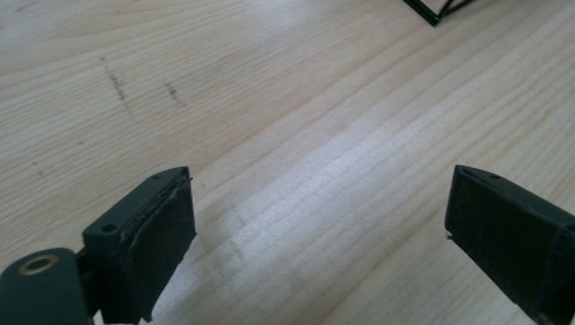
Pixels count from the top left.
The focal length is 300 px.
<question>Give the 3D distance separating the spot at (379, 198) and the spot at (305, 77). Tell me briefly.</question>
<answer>About 0.069 m.</answer>
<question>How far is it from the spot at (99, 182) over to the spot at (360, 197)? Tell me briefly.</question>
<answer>About 0.110 m, straight-line.</answer>
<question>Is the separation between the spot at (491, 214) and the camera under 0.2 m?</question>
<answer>Yes</answer>
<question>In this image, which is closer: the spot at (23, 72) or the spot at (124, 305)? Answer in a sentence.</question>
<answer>That's the spot at (124, 305).</answer>
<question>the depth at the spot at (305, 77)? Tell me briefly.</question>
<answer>Estimated at 0.147 m.</answer>
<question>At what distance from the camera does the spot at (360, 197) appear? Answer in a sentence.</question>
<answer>It's about 0.125 m away.</answer>
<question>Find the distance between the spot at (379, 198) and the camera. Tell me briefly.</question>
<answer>0.125 m from the camera.</answer>
